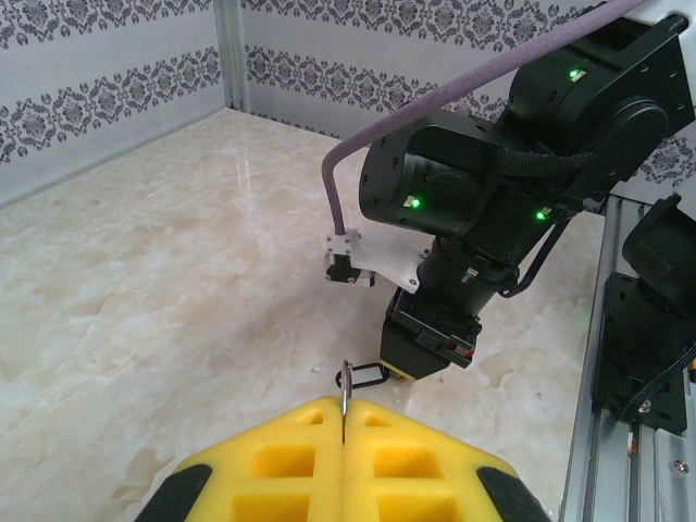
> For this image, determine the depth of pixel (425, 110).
Roughly 20.1 cm from the viewpoint.
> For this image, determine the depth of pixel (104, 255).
Roughly 49.6 cm from the viewpoint.
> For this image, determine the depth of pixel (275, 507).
Roughly 6.1 cm from the viewpoint.
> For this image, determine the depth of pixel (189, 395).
Roughly 36.3 cm from the viewpoint.
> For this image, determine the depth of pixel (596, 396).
Roughly 37.4 cm from the viewpoint.
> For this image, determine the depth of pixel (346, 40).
Roughly 73.6 cm from the viewpoint.
